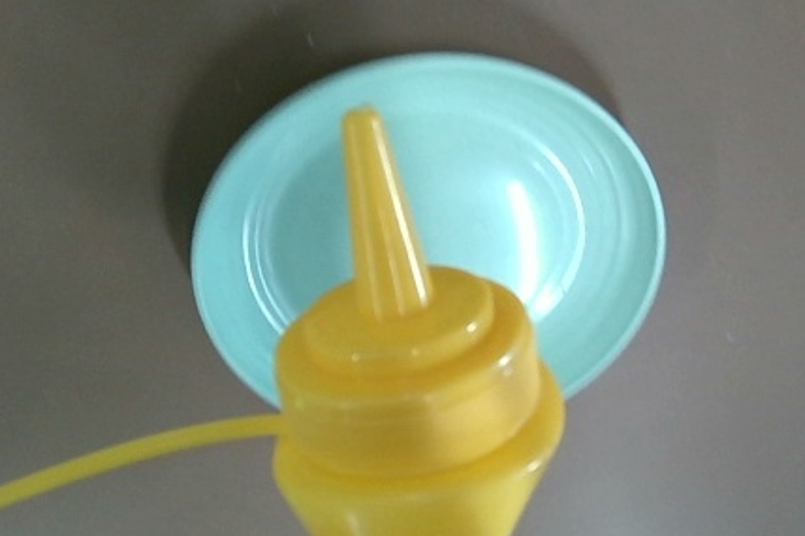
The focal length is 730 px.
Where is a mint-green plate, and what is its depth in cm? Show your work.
Position in the image: (533, 190)
Edges: (195, 233), (663, 221)
Size in the image = √((663 - 195)² + (233 - 221)²) = 468 px
Physical size ≈ 19.0 cm
Depth = focal length · physical size / size in the image = 730 · 19.0 / 468 = 29.6 cm
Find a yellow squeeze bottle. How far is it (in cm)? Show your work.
Position in the image: (420, 395)
Edges: (279, 388), (544, 466)
Size in the image = √((544 - 279)² + (466 - 388)²) = 276 px
Physical size ≈ 3.7 cm
Depth = focal length · physical size / size in the image = 730 · 3.7 / 276 = 9.8 cm
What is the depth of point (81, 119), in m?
0.263
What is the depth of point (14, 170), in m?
0.269
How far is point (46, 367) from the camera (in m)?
0.327
